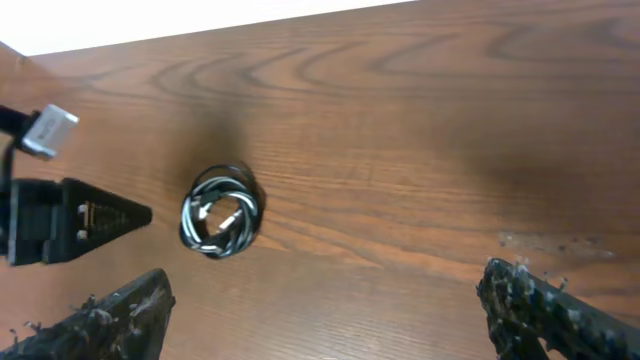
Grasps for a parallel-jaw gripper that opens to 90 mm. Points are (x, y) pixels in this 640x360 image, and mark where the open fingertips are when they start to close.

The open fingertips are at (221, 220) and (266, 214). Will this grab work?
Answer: Yes

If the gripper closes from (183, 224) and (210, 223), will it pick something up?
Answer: Yes

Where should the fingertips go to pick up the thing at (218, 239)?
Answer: [[201, 262], [222, 219]]

